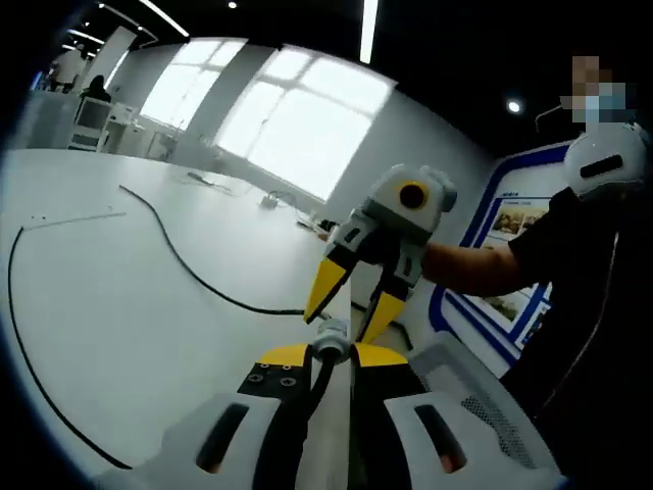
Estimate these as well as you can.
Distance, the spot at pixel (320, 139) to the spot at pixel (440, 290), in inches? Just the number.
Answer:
85.5
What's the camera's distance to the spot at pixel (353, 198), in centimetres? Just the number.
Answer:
235.5
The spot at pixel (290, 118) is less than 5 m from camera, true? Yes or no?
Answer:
Yes
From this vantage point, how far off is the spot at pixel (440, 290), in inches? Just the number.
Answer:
83.6
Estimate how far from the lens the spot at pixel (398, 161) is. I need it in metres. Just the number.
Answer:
2.229
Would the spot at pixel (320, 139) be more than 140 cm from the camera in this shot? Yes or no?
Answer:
Yes
